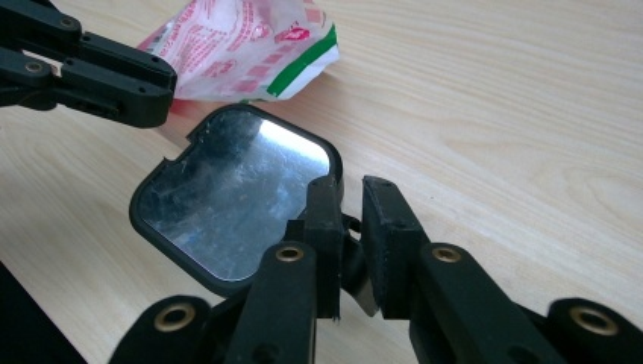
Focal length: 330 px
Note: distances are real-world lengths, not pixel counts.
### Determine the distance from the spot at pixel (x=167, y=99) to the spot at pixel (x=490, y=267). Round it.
19cm

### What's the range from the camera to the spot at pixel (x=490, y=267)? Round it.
19cm

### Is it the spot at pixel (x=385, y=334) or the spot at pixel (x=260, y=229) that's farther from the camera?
the spot at pixel (x=385, y=334)

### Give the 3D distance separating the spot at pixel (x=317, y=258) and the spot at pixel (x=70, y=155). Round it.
29cm

